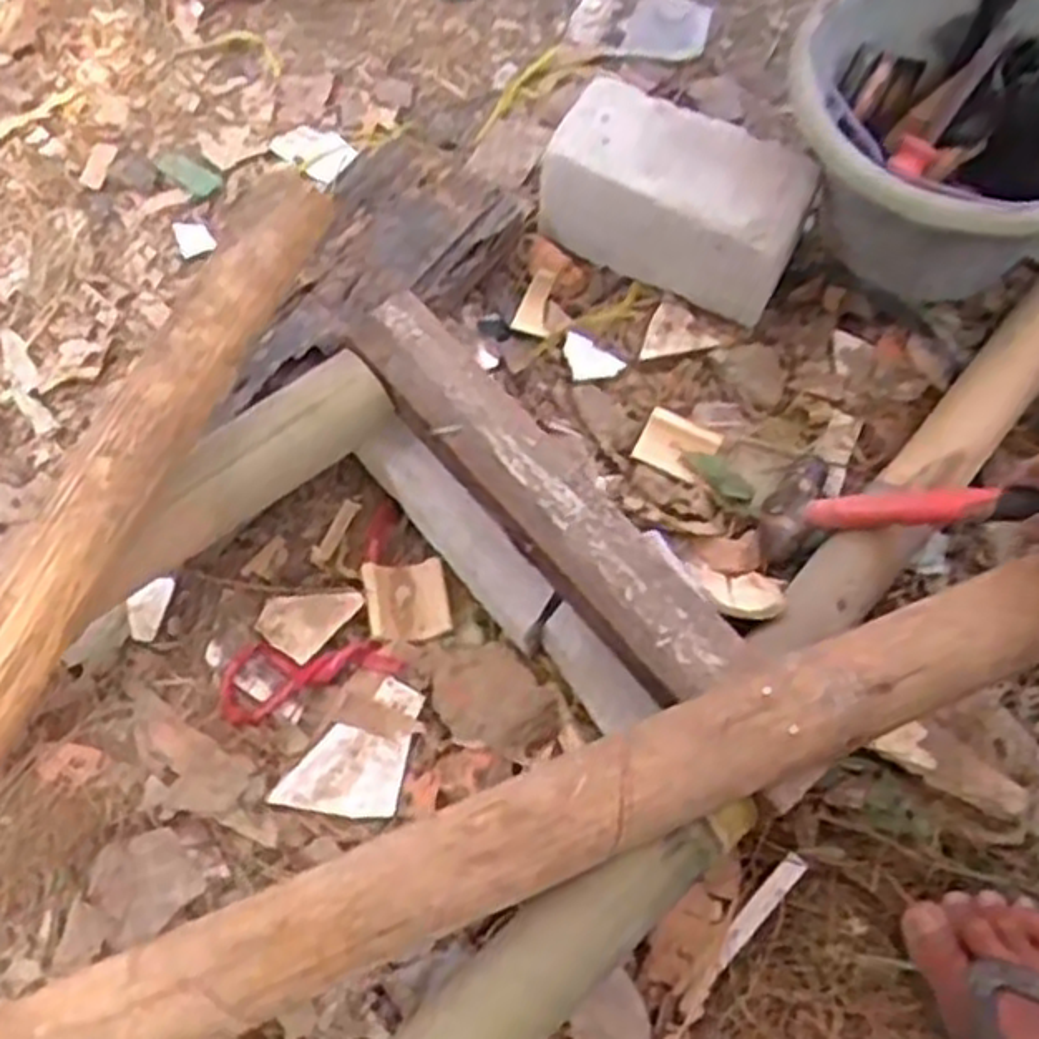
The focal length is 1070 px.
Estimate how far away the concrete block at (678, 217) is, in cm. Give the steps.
Opposite edges: (547, 145), (794, 248)
Physical span ≈ 21.3 cm
Span in the image = √((794 - 547)² + (248 - 145)²) = 268 px
Distance from the camera = focal length × physical span / span in the image = 1070 × 21.3 / 268 = 85.0 cm
